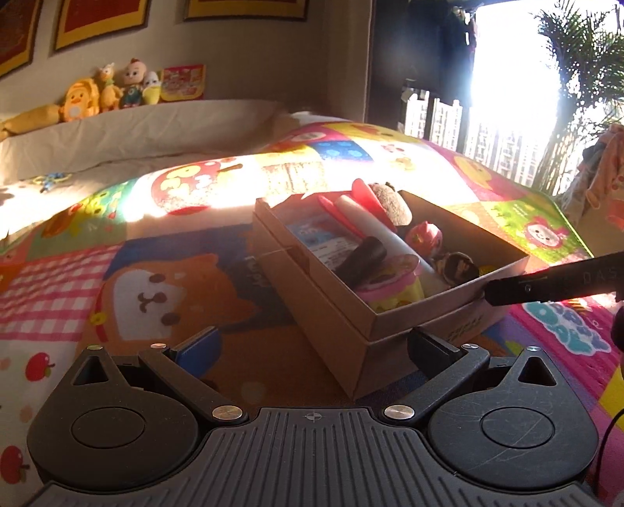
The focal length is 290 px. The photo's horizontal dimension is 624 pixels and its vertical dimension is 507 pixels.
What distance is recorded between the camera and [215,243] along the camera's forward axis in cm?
33.8

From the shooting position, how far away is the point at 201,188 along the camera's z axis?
0.387 m

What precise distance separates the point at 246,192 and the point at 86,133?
4.550 ft

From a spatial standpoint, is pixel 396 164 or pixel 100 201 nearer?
pixel 100 201

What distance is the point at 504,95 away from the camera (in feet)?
6.333

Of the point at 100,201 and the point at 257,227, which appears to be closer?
the point at 257,227

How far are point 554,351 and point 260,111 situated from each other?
1.435 m

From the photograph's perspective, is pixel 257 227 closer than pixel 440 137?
Yes

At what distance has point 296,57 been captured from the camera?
4.386 ft

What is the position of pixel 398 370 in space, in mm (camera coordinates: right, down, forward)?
(53, 69, 164)

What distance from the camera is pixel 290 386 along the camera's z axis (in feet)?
0.571

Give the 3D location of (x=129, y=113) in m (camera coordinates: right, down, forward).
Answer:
(-0.917, -0.722, 1.122)

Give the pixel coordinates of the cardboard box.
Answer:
(410,324)

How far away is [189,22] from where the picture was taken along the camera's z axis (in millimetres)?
1107

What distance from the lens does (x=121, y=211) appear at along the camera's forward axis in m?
0.351

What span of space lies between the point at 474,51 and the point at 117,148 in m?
2.477

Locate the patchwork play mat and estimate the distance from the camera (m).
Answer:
[176, 281], 0.263 m

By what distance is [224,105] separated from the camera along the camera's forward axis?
124.3 cm

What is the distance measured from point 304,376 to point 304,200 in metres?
0.176
